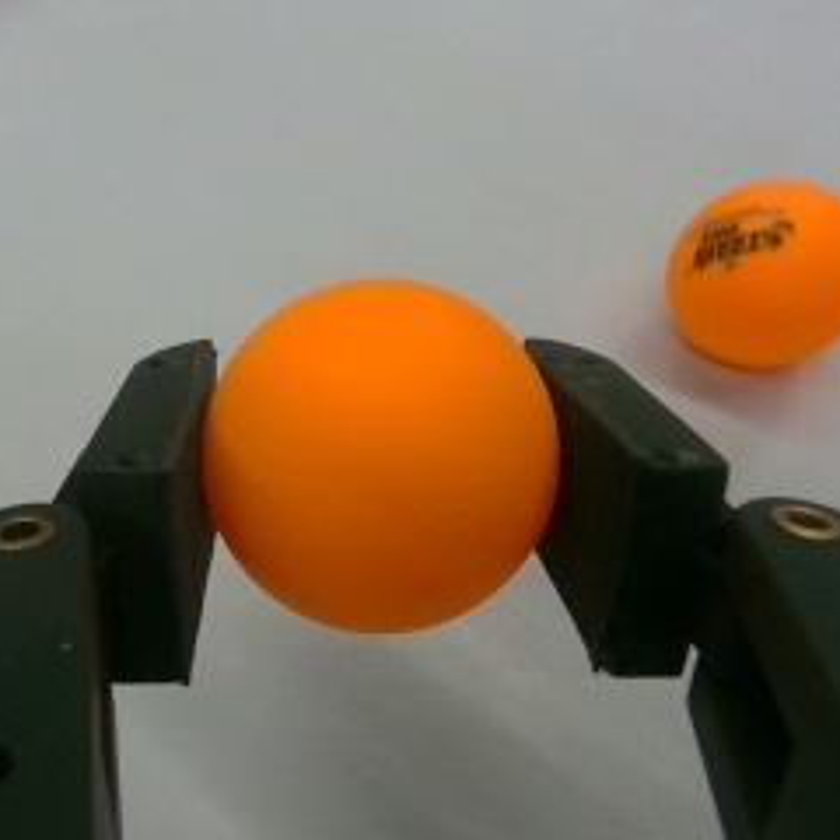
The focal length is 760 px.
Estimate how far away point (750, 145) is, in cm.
22.2
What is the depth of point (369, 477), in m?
0.07
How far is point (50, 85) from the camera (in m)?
0.30
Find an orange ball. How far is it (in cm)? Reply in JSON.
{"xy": [379, 446], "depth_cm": 7.5}
